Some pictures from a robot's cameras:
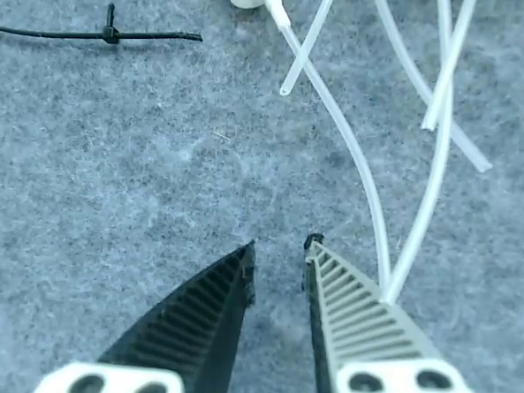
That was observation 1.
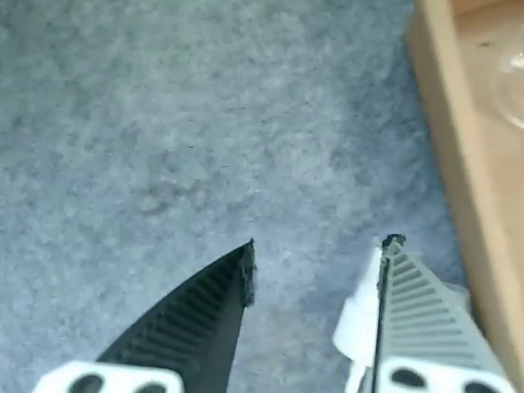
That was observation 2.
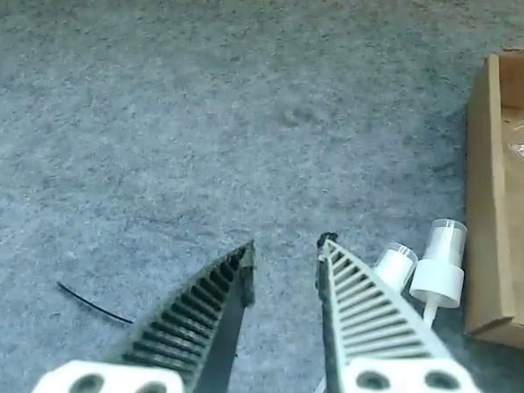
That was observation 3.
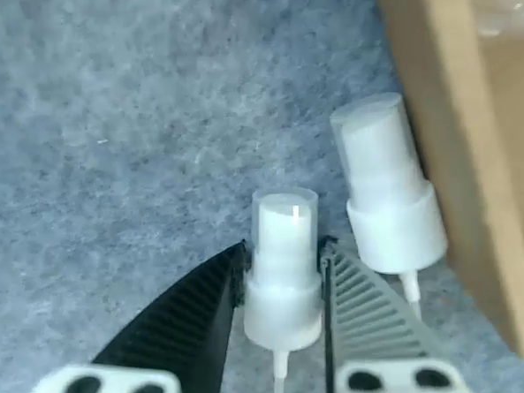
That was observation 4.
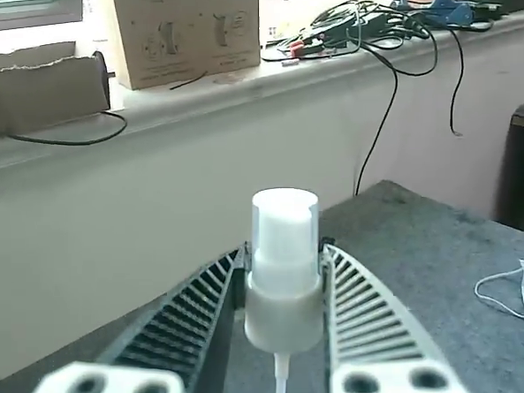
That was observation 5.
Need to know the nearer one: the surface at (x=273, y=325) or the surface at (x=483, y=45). surface at (x=273, y=325)
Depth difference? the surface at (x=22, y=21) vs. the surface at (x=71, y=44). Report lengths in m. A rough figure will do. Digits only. 0.32
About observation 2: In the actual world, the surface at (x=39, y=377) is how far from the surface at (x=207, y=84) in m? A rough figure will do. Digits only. 0.16
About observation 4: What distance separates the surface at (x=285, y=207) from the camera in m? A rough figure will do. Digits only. 0.10
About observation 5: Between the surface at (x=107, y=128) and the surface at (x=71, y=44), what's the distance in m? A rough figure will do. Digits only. 0.13
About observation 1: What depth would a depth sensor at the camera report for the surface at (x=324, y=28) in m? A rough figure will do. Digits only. 0.13
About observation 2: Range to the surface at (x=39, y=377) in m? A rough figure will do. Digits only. 0.19
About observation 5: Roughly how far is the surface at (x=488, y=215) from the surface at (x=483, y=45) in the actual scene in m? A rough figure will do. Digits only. 0.55
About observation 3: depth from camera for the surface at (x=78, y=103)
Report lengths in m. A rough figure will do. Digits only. 0.29
